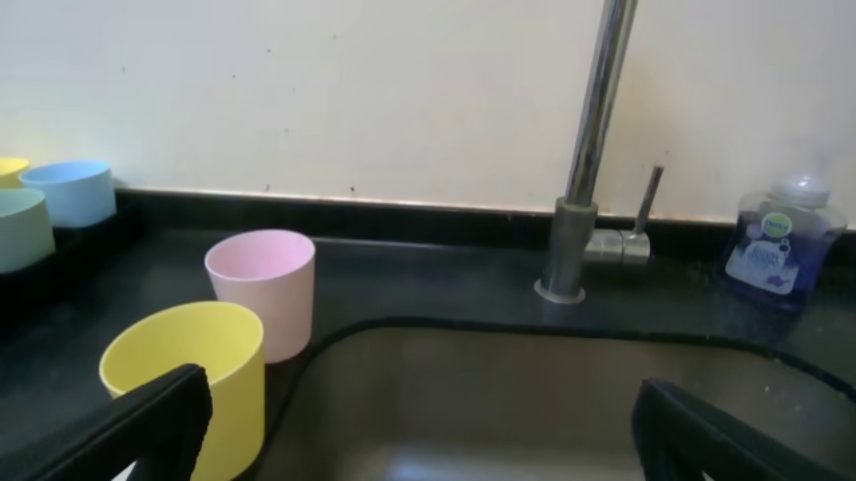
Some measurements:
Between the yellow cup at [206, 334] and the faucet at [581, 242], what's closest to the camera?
The yellow cup
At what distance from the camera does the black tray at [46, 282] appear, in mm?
~371 millimeters
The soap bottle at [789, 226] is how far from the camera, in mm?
~380 millimeters
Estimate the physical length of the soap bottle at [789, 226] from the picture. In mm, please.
~118 millimeters
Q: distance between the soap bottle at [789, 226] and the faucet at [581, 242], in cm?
~18.5 centimeters
